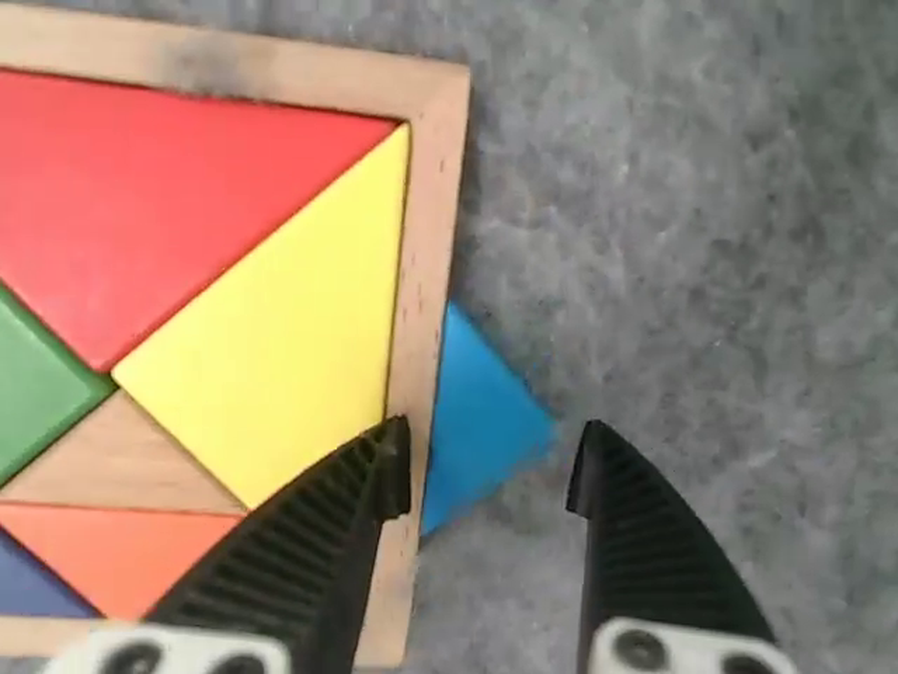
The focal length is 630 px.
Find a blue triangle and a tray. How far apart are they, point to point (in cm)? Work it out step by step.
Blue triangle: pixel (480, 396), depth: about 12.2 cm
Tray: pixel (438, 197), depth: about 11.3 cm
Gap in the image plane: about 3.7 cm
Depth gap = 12.2 - 11.3 = 0.9 cm
Straight-line distance = sqrt(gap in the image plane^2 + depth gap^2) = sqrt(3.7^2 + 0.9^2) = 3.8 cm
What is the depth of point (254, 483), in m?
0.121
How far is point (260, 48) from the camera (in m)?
0.105
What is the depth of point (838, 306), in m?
0.129
